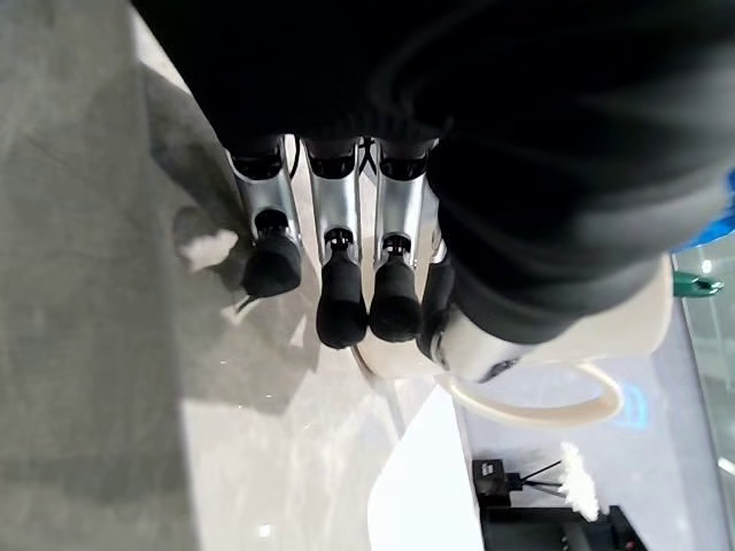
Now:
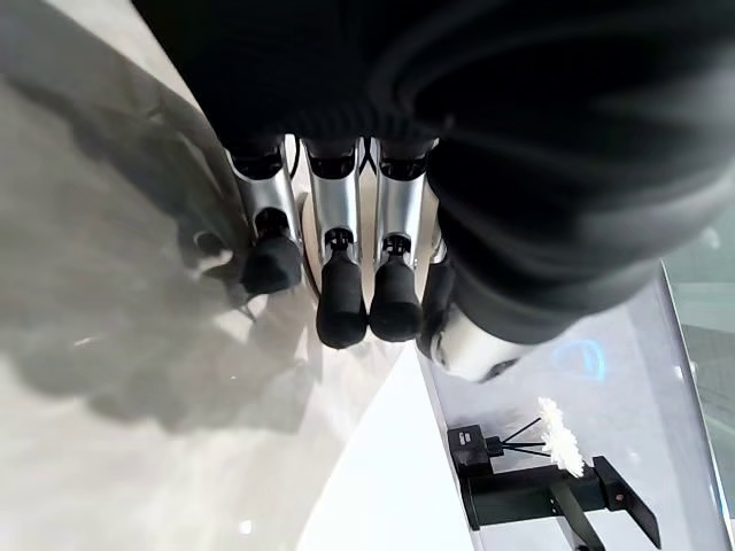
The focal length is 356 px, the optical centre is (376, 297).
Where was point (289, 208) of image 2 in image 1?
on the gripper
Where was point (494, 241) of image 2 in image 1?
on the gripper
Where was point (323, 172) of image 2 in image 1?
on the gripper
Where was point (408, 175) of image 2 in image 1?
on the gripper
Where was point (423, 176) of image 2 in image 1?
on the gripper
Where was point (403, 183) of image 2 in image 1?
on the gripper
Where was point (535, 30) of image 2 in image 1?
on the gripper
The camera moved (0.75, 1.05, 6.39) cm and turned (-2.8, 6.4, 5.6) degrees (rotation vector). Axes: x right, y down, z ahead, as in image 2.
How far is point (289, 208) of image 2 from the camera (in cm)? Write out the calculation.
In image 1: it moves with the camera, so can't triangulate
Depth ≈ 12.5 cm
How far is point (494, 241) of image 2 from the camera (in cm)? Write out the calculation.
In image 1: it moves with the camera, so can't triangulate
Depth ≈ 6.8 cm
